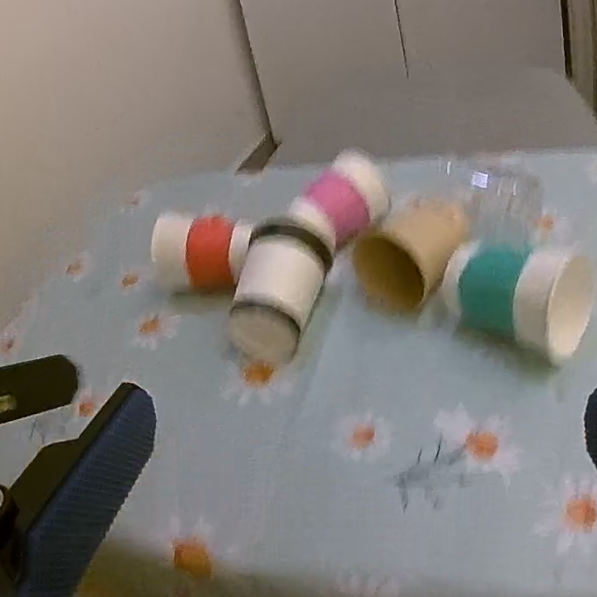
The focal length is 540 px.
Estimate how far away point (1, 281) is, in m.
0.768
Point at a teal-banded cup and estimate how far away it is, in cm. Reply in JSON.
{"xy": [534, 298], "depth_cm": 31.2}
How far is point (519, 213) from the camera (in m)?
0.434
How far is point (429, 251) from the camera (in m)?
0.386
